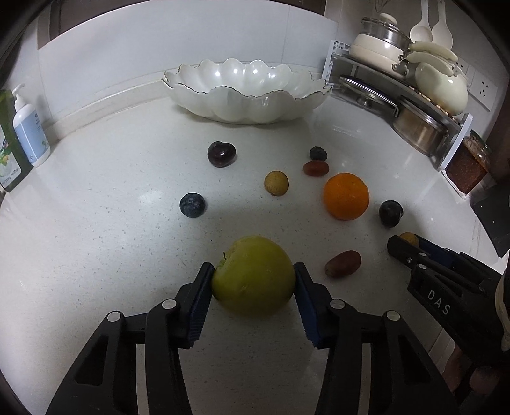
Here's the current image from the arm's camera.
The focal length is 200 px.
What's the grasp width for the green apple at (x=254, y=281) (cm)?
4.1 cm.

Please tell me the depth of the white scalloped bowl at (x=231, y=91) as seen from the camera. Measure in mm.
183 mm.

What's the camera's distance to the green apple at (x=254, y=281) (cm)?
8.8 cm.

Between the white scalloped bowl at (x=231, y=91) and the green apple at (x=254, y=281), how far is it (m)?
0.194 m.

